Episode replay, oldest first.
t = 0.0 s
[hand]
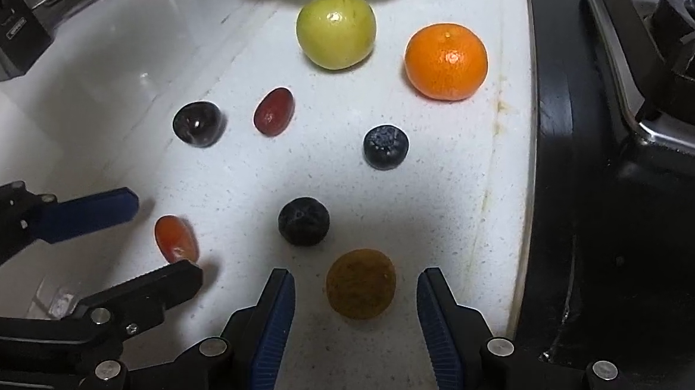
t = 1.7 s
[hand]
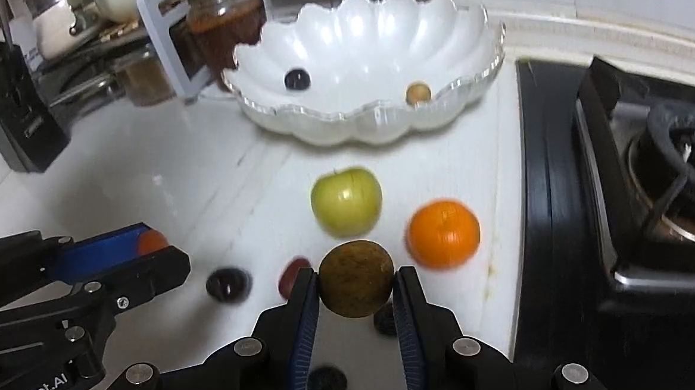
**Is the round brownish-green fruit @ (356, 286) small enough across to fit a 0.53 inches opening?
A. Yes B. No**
B

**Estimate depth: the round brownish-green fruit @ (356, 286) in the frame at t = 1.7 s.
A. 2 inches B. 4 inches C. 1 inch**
B

